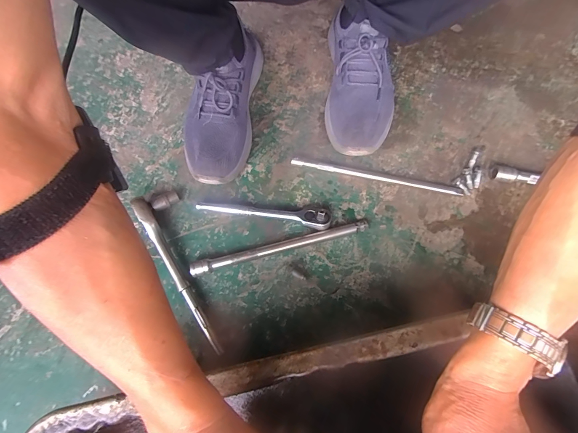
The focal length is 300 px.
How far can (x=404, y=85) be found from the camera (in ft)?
1.637

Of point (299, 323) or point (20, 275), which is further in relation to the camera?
point (299, 323)

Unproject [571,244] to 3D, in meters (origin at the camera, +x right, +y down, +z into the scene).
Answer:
(0.175, 0.017, 0.188)

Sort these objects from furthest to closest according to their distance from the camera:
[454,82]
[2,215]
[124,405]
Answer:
[454,82]
[124,405]
[2,215]

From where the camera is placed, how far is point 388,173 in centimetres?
46.2

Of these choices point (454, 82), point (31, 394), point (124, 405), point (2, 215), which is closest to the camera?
point (2, 215)

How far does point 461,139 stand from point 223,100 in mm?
363

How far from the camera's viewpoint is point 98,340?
0.594 feet

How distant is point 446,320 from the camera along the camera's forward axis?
30.2cm

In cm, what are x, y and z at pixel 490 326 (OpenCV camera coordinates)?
(13.8, 7.6, 20.9)

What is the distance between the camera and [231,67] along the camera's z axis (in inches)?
16.32

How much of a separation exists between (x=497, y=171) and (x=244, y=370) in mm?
424

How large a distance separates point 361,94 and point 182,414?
425 mm

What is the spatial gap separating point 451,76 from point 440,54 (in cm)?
4.5

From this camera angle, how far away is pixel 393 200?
44.5cm

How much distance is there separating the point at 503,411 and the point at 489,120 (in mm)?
422

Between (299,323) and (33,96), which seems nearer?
(33,96)

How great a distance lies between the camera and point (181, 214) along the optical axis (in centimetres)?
45.2

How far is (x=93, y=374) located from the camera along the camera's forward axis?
38.6cm

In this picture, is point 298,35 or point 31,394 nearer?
point 31,394

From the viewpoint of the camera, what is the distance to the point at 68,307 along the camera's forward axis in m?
0.170

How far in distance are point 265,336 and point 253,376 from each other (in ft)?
0.345

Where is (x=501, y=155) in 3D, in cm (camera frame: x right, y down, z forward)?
(31.8, -9.1, 45.6)
